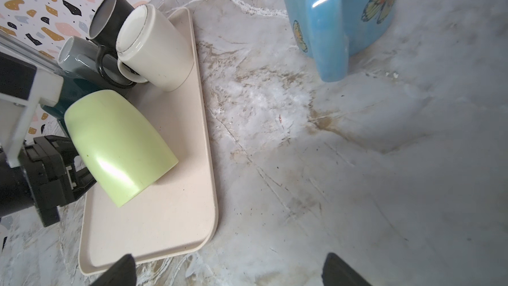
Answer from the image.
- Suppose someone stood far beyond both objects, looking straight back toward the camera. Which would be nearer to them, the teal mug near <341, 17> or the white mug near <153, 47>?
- The white mug
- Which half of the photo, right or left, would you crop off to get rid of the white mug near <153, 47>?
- Left
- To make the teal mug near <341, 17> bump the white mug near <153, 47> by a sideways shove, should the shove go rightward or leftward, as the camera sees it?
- Leftward
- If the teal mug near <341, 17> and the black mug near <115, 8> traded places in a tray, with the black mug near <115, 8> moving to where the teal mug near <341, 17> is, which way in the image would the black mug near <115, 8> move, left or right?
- Right
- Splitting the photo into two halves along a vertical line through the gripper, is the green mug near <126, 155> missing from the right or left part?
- Right
